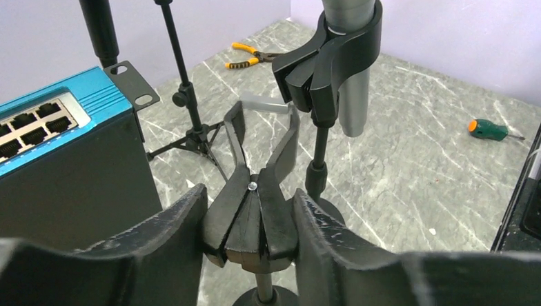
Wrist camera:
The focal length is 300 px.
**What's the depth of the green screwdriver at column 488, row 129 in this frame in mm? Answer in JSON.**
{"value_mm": 552}

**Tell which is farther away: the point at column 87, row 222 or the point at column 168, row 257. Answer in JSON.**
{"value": "point at column 87, row 222"}

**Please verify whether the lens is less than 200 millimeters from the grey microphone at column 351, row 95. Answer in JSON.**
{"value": false}

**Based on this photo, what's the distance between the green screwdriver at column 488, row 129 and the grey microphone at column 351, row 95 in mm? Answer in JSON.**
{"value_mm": 419}

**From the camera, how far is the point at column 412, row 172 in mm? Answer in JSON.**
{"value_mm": 516}

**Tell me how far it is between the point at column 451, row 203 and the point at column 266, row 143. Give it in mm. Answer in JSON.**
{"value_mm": 325}

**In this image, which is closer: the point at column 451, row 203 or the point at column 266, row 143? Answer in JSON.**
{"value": "point at column 451, row 203"}

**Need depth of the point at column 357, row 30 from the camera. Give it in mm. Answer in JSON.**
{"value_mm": 218}

